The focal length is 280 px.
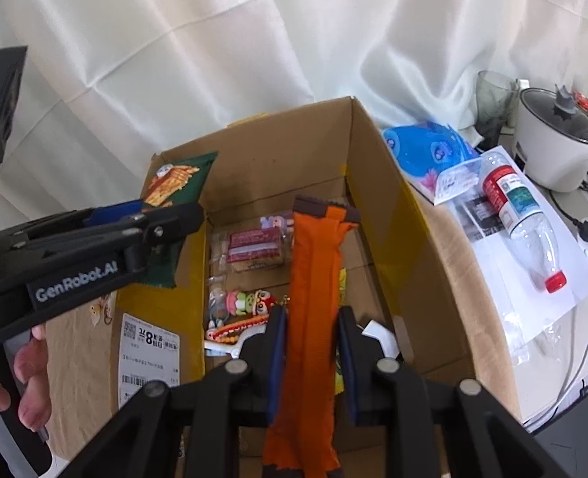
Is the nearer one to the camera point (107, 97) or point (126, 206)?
point (126, 206)

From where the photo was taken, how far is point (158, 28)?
22.7 centimetres

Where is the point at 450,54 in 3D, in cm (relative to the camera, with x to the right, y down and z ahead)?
(21.5, -26.3, 27.8)

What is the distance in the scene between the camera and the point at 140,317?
215mm

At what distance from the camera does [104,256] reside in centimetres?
8.0

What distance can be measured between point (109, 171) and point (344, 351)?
18.95 inches

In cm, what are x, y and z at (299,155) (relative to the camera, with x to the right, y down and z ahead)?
(0.6, -10.3, 33.0)

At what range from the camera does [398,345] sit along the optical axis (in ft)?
0.803

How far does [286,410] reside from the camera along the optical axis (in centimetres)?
9.5

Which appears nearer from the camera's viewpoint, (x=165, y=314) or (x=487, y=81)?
(x=165, y=314)

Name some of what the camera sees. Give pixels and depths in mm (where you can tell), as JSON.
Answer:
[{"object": "plastic bottle", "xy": [522, 225], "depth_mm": 262}, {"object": "white rice cooker", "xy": [558, 139]}, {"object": "cardboard box", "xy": [423, 261], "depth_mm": 174}, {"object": "long orange snack packet", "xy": [313, 324], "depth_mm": 110}, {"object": "green packet", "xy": [175, 179], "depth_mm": 167}, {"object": "blue packet", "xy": [428, 150], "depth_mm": 323}]

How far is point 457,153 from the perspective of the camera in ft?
0.998

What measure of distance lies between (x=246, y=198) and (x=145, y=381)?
0.872ft

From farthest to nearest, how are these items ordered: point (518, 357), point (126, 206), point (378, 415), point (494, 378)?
point (518, 357) > point (494, 378) > point (126, 206) > point (378, 415)

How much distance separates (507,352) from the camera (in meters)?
0.214

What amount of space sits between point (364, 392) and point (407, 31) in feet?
1.341

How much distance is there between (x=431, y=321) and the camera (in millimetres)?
169

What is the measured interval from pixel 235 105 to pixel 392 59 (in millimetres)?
234
